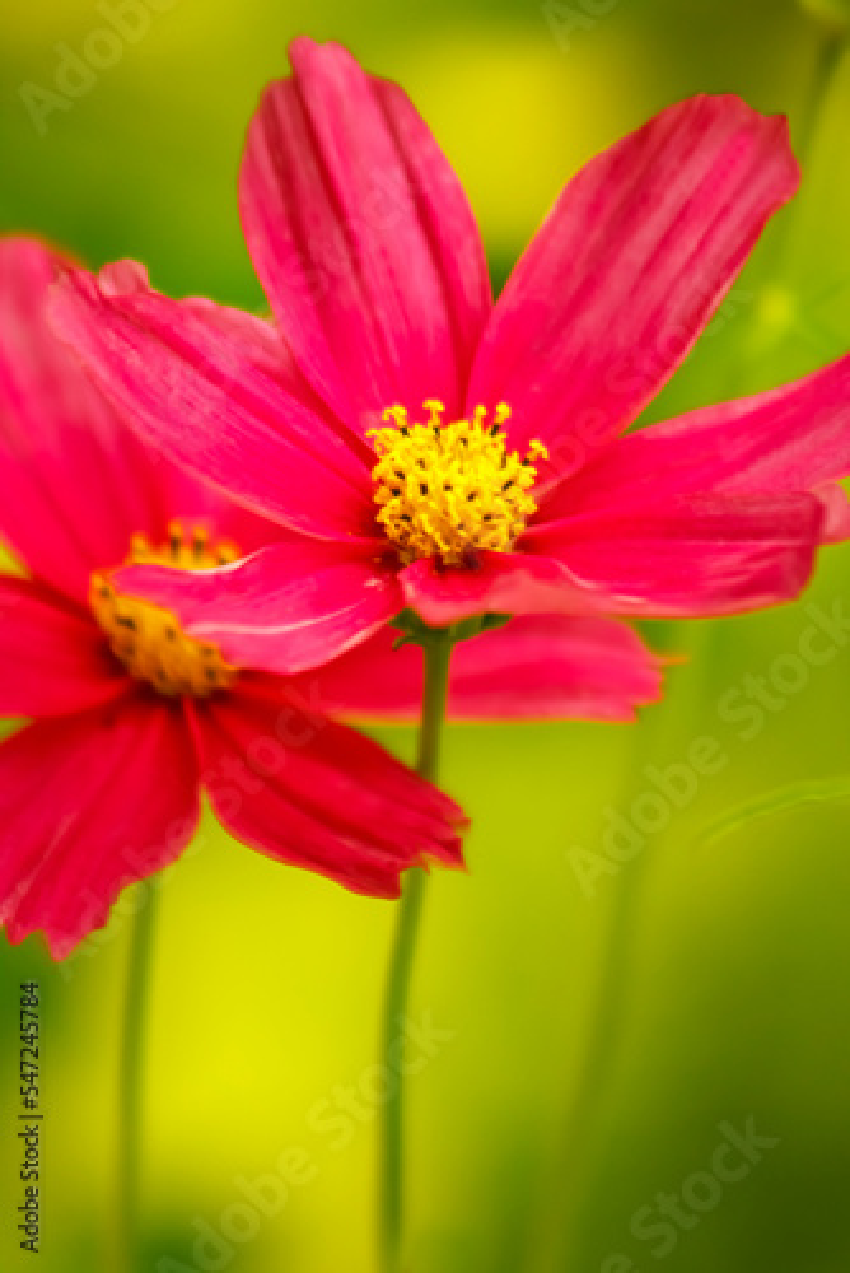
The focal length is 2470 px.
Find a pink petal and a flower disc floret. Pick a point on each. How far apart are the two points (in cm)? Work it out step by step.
Pink petal: at (360, 238), depth ≈ 18.8 cm
Flower disc floret: at (161, 625), depth ≈ 19.2 cm
Gap in the image plane ≈ 3.3 cm
Depth gap = 19.2 − 18.8 = 0.4 cm
Straight-line distance = √(gap in the image plane² + depth gap²) = √(3.3² + 0.4²) = 3.3 cm
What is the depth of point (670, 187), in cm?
18.7
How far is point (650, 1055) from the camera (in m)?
0.217
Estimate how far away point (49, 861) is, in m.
0.179
